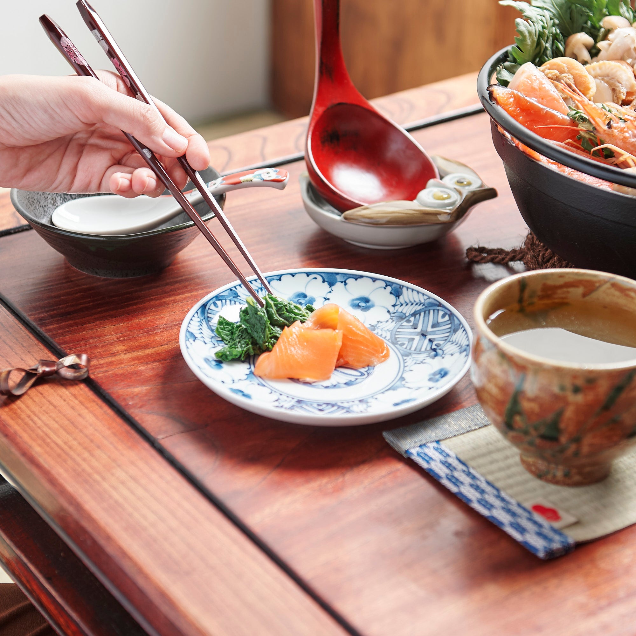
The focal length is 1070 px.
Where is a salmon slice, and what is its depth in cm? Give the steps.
Pixel: (535, 115)
Edge pixels: (489, 89), (575, 138)
Apparent size = sqrt((575 - 489)**2 + (138 - 89)**2) = 99 px
Physical size ~ 5.7 cm
Depth = focal length * physical size / apparent size = 1070 * 5.7 / 99 = 61.6 cm
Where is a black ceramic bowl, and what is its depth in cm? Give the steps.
Pixel: (112, 248)
Edge pixels: (16, 210), (192, 240)
Apparent size = sqrt((192 - 16)**2 + (240 - 210)**2) = 179 px
Physical size ~ 10.7 cm
Depth = focal length * physical size / apparent size = 1070 * 10.7 / 179 = 64.0 cm
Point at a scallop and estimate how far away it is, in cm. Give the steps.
Pixel: (570, 73)
Edge pixels: (546, 61), (595, 87)
Apparent size = sqrt((595 - 546)**2 + (87 - 61)**2) = 55 px
Physical size ~ 3.3 cm
Depth = focal length * physical size / apparent size = 1070 * 3.3 / 55 = 64.2 cm
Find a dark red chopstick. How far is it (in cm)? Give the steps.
Pixel: (146, 151)
Edge pixels: (42, 16), (263, 304)
Apparent size = sqrt((263 - 42)**2 + (304 - 16)**2) = 363 px
Physical size ~ 21.4 cm
Depth = focal length * physical size / apparent size = 1070 * 21.4 / 363 = 63.1 cm
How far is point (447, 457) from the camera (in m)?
0.52
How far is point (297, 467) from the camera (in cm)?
51.6
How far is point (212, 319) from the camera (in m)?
0.59
